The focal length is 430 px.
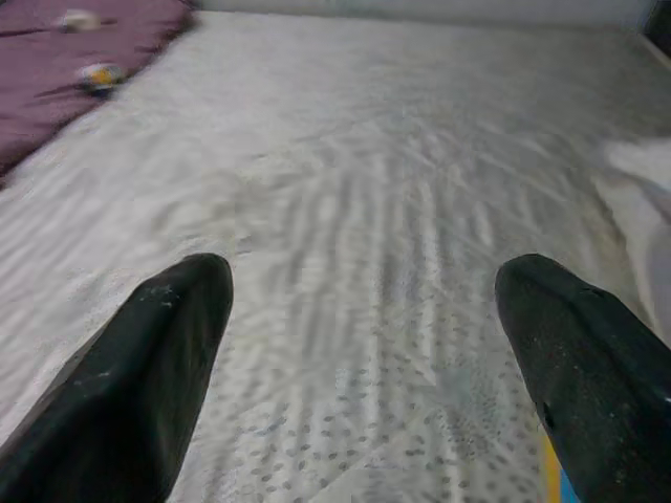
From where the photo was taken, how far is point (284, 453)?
38.7cm

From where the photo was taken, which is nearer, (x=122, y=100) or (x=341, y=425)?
(x=341, y=425)

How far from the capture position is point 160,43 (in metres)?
1.041

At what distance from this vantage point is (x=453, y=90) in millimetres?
902

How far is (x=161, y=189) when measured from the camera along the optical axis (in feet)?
2.182

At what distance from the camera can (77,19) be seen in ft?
3.513

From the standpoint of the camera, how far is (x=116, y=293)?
51.9 cm

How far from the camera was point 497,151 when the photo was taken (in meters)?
0.742

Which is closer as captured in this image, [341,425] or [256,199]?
[341,425]

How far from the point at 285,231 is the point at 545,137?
515 millimetres

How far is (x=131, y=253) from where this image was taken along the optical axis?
1.866 feet

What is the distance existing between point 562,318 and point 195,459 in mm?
392

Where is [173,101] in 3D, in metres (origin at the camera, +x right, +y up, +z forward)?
(-0.335, 0.306, 0.867)

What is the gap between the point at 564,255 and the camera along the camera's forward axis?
57.2 cm

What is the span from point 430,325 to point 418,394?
0.086m

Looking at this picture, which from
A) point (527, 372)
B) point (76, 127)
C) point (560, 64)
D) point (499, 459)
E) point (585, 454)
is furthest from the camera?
point (560, 64)

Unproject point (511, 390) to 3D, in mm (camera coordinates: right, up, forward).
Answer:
(173, -140, 432)

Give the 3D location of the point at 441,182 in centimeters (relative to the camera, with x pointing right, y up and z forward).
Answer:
(16.2, 10.9, 67.7)

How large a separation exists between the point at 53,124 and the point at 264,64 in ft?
1.482

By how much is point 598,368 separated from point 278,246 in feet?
1.719

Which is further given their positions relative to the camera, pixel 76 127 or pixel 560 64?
pixel 560 64

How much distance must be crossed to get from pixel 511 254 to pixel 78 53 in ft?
3.268

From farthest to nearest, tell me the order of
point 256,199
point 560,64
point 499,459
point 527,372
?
point 560,64 > point 256,199 > point 499,459 > point 527,372
